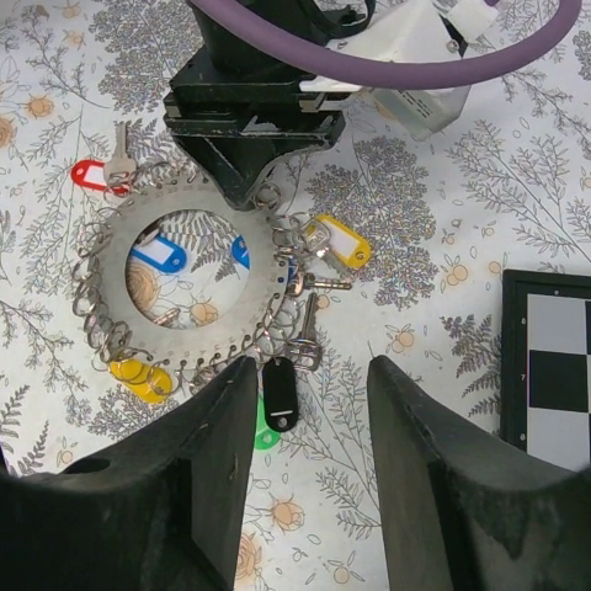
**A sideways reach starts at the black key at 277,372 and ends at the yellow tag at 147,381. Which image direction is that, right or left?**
Left.

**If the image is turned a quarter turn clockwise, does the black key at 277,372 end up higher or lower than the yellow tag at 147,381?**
Lower.

